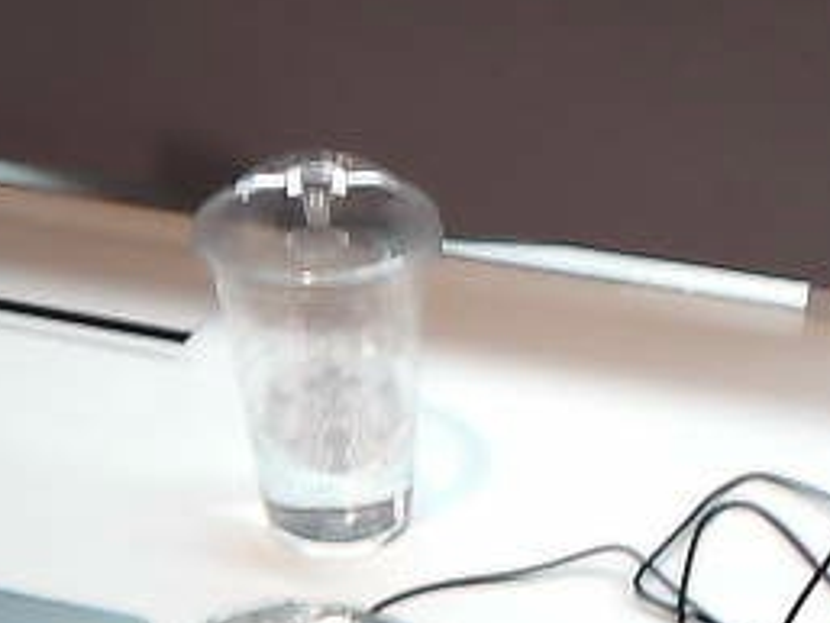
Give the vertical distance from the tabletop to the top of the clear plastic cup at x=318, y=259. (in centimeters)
Its top is 15.0 cm up.
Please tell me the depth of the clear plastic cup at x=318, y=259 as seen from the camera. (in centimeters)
54.4 cm.
